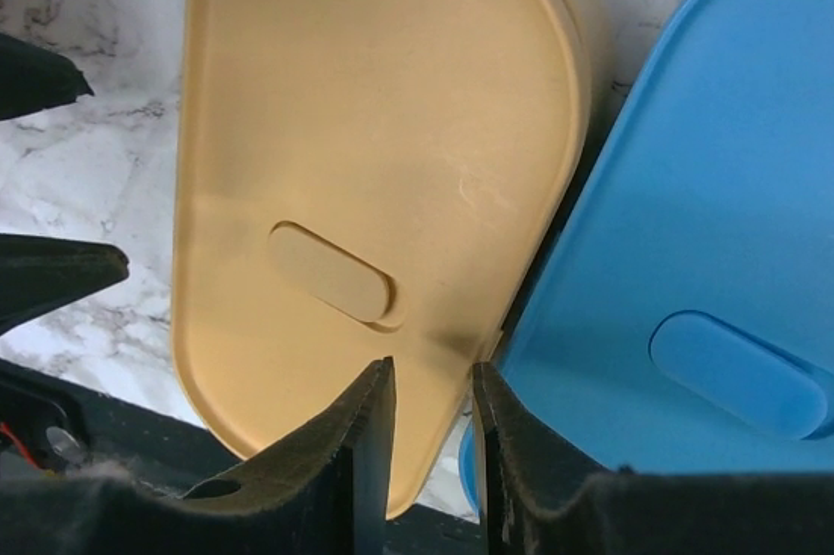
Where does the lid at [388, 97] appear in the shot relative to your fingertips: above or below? above
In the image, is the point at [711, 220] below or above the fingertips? above
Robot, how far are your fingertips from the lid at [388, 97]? 2.7 in
